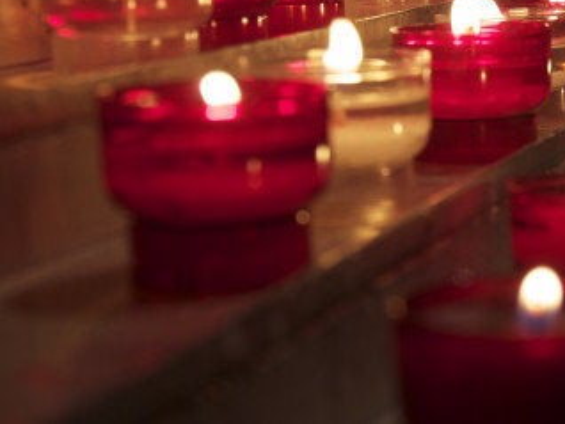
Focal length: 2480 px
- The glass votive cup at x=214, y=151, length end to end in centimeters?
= 6.3
